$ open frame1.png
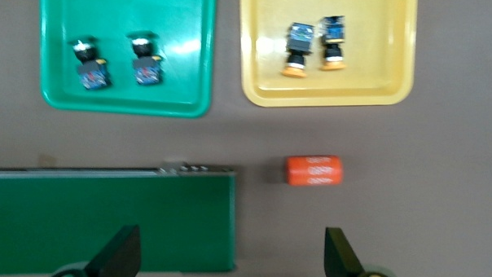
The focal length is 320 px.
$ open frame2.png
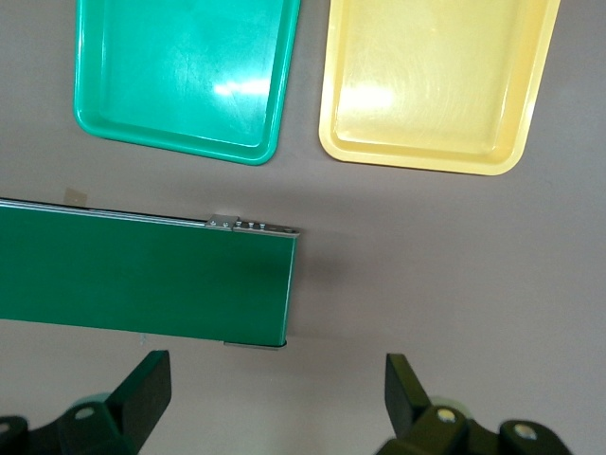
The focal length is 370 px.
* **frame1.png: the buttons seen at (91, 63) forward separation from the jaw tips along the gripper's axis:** 32 centimetres.
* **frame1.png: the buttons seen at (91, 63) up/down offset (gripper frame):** Up: 11 centimetres.
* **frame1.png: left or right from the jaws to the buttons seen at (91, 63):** Left.
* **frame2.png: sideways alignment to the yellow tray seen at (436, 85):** Right: 18 centimetres.
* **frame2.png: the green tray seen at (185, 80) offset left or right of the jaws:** Left: 14 centimetres.
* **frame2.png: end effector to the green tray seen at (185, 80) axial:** 33 centimetres.
